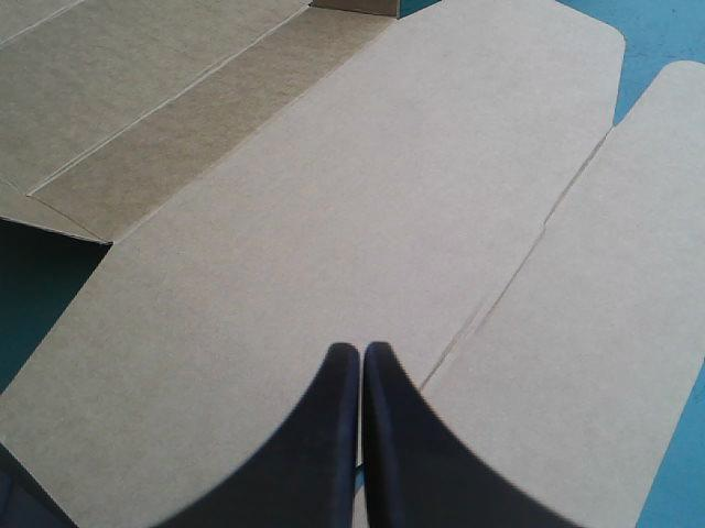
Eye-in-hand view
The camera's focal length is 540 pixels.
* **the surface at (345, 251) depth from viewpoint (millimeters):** 317
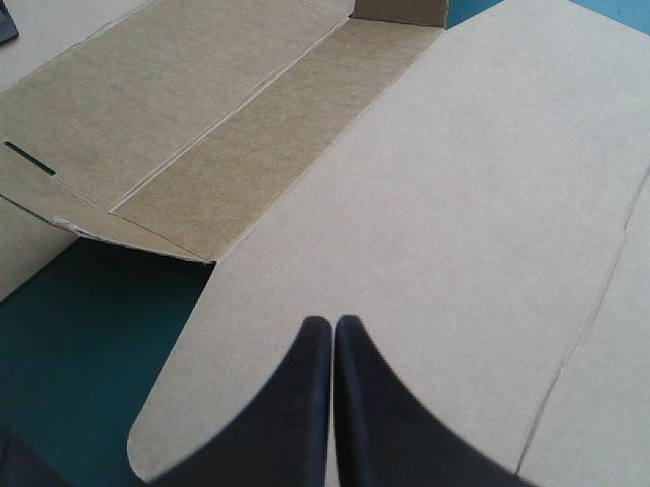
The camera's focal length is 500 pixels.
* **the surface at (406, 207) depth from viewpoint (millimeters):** 327
